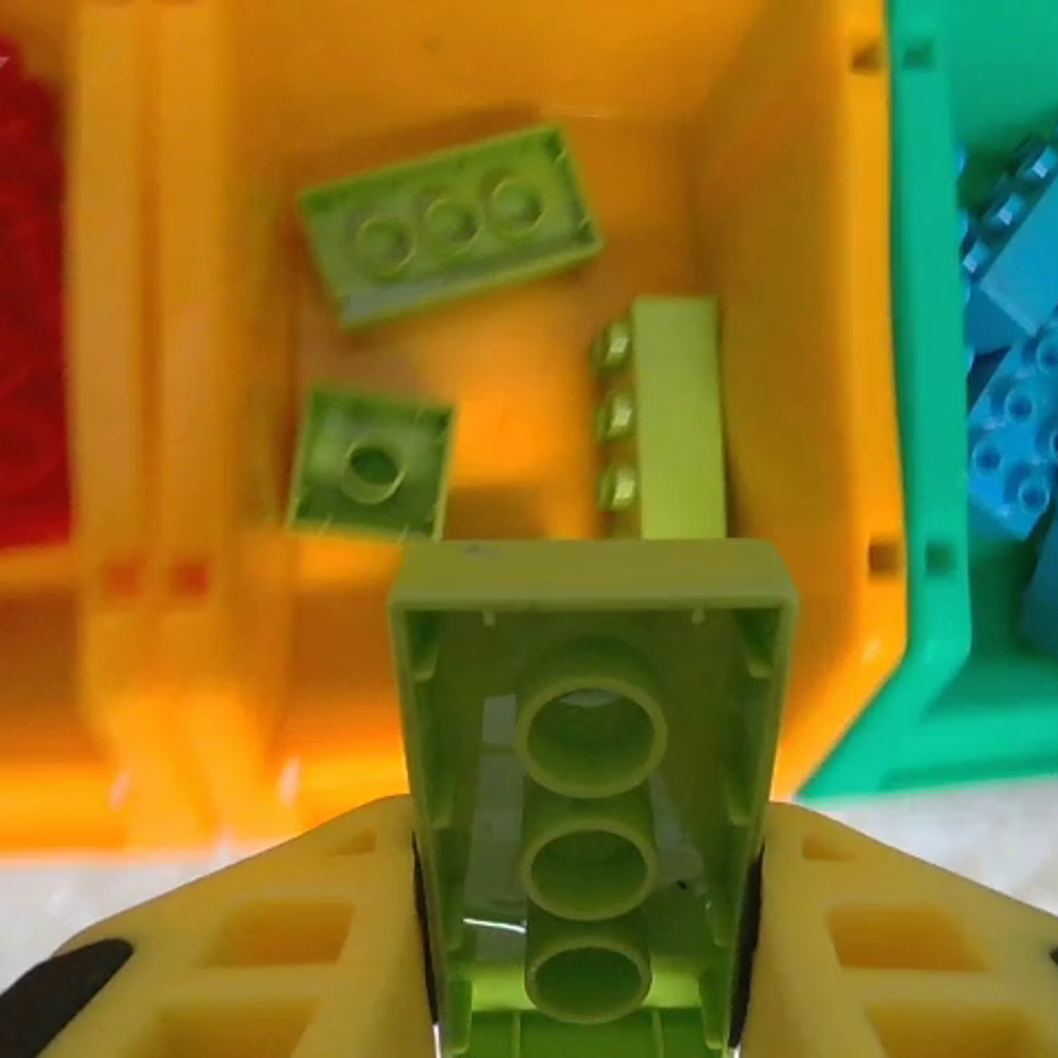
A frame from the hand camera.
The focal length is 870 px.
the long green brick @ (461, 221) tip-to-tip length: 6.4 centimeters
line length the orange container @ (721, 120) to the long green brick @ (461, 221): 6.6 centimeters
